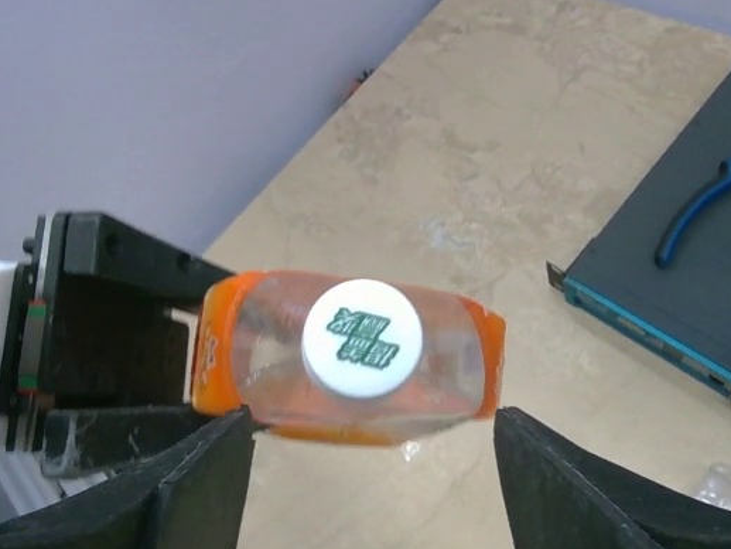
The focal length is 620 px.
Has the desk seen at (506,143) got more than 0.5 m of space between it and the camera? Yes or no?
Yes.

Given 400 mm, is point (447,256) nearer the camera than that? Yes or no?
No.

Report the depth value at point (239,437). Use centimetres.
13.0

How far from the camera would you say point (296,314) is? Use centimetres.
17.8

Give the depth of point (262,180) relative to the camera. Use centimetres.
75.3

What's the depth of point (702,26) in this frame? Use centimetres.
62.3

